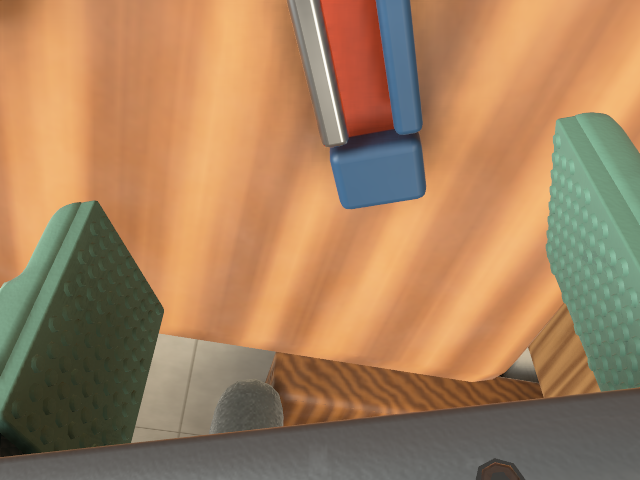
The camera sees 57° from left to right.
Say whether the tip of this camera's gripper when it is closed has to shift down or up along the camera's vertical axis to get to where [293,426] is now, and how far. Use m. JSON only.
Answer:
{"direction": "down", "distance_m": 0.025}

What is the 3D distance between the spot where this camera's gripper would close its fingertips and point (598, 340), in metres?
0.058

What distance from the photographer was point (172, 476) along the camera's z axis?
2.62 inches

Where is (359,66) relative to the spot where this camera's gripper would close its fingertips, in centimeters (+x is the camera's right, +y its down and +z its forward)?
(1.1, -5.7, 7.1)

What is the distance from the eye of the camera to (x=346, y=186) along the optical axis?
0.220m

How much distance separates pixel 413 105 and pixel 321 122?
3.1 cm

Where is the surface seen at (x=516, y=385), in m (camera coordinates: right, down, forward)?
(0.531, 0.393, 1.580)

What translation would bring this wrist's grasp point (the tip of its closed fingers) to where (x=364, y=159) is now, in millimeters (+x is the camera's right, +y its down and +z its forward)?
(14, -26, 81)

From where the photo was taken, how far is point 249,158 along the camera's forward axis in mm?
241

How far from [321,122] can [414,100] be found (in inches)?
1.25

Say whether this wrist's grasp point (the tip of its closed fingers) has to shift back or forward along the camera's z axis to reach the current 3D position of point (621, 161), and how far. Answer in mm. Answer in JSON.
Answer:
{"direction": "back", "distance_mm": 33}

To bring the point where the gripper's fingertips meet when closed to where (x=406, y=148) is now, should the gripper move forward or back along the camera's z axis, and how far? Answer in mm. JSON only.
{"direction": "forward", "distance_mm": 78}

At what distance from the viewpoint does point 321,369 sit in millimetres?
1455

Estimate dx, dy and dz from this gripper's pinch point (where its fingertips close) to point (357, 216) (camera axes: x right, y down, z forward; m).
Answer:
(0.014, -0.008, 0.131)

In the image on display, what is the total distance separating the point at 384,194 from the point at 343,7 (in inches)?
2.73

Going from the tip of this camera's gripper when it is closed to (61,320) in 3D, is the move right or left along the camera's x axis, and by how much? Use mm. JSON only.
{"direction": "left", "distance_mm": 50}

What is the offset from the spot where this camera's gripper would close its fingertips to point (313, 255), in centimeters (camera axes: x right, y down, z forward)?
(-0.6, 1.0, 14.8)

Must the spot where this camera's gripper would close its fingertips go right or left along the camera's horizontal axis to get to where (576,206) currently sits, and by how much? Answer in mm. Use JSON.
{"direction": "right", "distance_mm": 44}

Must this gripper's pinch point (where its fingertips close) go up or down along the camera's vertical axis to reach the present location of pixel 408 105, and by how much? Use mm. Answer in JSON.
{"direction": "up", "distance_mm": 42}

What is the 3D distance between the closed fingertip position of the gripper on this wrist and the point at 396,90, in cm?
7.8
